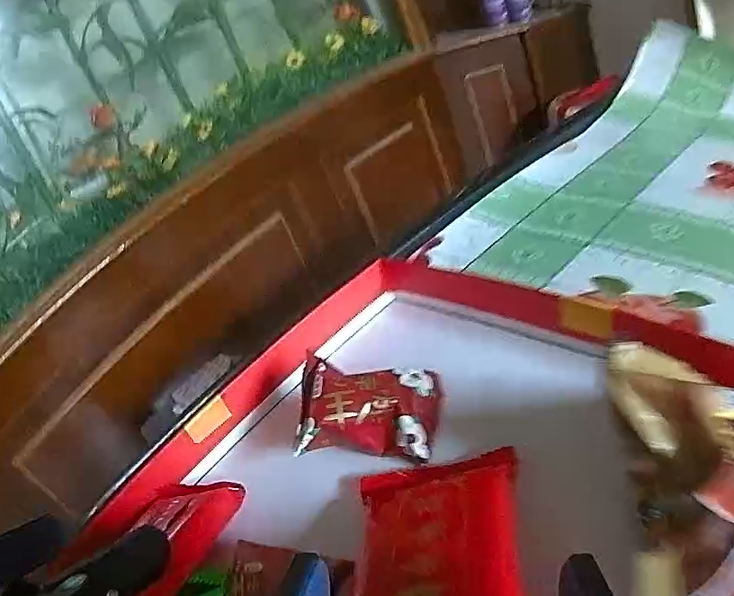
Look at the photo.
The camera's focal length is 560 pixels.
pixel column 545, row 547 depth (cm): 17
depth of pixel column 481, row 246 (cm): 36
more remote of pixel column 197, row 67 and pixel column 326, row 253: pixel column 326, row 253
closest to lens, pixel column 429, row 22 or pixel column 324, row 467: pixel column 324, row 467
